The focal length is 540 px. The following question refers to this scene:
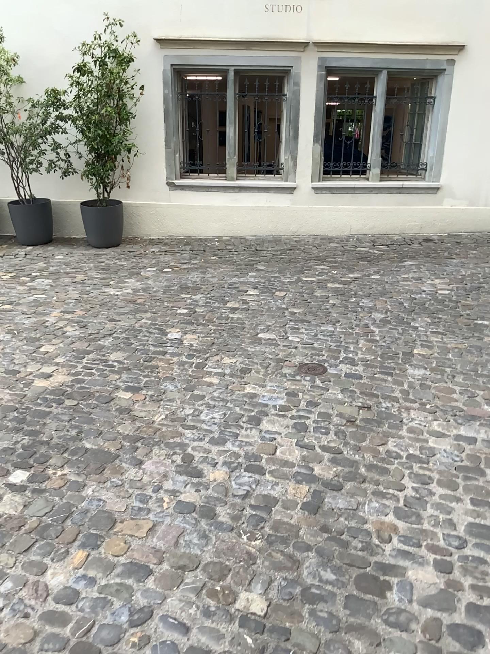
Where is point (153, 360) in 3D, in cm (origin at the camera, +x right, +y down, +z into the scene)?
(-61, 27, 363)

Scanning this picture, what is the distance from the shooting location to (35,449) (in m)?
2.67

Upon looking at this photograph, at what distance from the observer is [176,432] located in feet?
9.19

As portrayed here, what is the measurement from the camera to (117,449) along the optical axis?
266 cm

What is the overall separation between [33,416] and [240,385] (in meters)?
1.18

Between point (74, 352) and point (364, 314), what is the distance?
7.40ft

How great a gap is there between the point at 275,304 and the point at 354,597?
3.03 meters

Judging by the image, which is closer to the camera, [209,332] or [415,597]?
[415,597]

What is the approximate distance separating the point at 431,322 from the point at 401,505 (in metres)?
2.22

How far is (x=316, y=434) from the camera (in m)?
2.75

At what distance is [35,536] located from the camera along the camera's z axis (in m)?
2.10

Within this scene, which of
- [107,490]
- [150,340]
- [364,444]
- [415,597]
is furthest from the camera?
[150,340]

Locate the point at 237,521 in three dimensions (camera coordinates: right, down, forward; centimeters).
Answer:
(-3, 80, 216)

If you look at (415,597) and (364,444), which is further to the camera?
(364,444)

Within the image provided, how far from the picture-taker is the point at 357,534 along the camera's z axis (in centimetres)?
210

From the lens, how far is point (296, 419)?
2.90 m

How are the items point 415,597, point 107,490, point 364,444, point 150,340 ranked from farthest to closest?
point 150,340 → point 364,444 → point 107,490 → point 415,597

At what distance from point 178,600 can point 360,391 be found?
1.73 meters

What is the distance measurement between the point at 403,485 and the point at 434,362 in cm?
135

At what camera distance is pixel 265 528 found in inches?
83.5

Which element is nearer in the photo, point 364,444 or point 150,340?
point 364,444

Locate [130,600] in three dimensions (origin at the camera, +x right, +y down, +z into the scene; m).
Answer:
(-0.38, 0.93, 1.80)

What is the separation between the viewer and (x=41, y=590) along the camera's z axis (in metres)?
1.85
